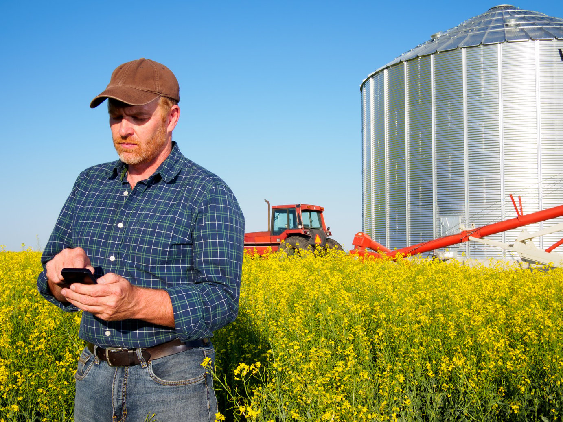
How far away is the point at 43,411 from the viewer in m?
2.98

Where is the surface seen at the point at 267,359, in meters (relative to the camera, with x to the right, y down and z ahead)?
(-0.11, 1.15, 3.57)

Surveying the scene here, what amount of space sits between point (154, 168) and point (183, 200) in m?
0.25

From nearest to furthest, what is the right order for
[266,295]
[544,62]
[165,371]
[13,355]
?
[165,371]
[13,355]
[266,295]
[544,62]

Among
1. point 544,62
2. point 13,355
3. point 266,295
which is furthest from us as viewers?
point 544,62

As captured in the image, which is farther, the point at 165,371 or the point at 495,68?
the point at 495,68

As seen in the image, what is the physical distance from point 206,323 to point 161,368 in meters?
0.26

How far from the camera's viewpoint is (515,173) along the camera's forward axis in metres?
14.4

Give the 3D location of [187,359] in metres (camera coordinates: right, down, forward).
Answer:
(-0.34, 0.53, 1.65)

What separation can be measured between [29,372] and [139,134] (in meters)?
2.58

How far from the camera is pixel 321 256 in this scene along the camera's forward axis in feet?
39.0

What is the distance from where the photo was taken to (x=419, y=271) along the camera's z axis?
8.04 m

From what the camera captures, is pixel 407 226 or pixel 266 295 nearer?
pixel 266 295

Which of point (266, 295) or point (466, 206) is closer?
point (266, 295)

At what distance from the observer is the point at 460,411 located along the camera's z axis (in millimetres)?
3158

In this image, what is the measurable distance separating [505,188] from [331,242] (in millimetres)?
5690

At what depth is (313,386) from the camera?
2.62 m

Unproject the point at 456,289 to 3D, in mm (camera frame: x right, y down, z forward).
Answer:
(2246, 1001, 5926)

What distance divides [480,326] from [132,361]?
3553 millimetres

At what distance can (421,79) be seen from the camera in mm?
16266

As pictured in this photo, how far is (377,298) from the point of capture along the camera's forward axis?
5414 millimetres

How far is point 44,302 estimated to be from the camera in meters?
4.40

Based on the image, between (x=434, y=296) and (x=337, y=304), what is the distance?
149 cm
